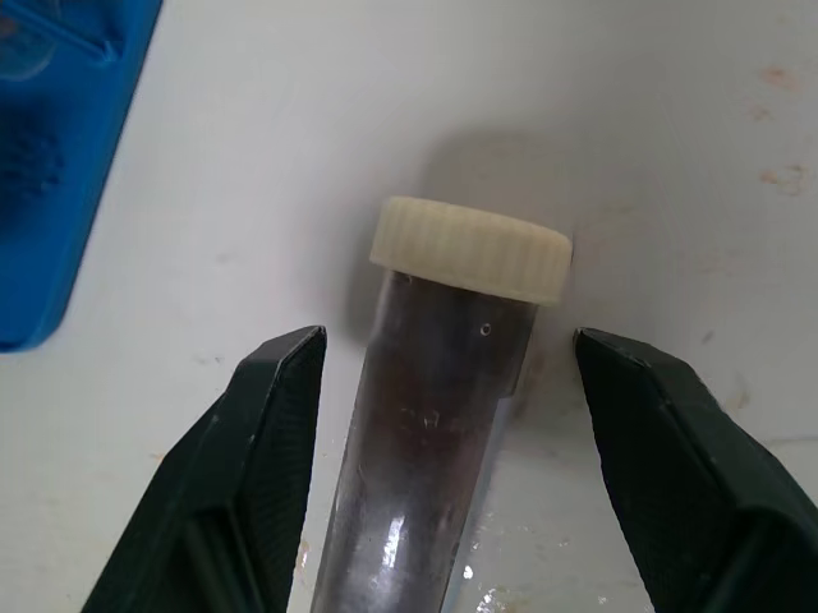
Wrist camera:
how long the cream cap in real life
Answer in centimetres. 3.5 cm
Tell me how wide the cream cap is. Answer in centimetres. 1.3 cm
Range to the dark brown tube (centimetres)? 8.9 cm
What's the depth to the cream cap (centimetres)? 8.2 cm
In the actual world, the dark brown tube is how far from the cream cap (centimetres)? 3.1 cm
